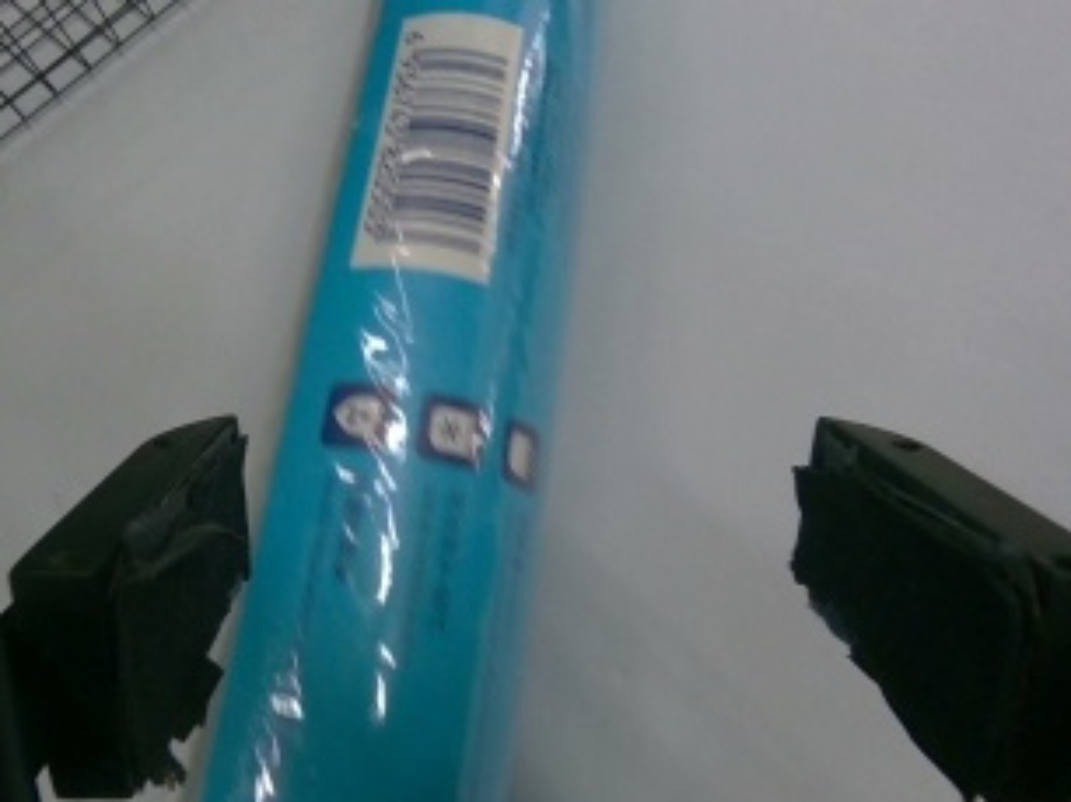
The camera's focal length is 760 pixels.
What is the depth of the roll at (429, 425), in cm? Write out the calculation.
Physical span ≈ 4.8 cm
Endpoints: (289, 407), (546, 440)
Span in the image = √((546 − 289)² + (440 − 407)²) = 259 px
Depth = focal length × physical span / span in the image = 760 × 4.8 / 259 = 14.1 cm
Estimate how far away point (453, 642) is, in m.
0.12
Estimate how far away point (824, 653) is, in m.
0.16
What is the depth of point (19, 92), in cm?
23.9
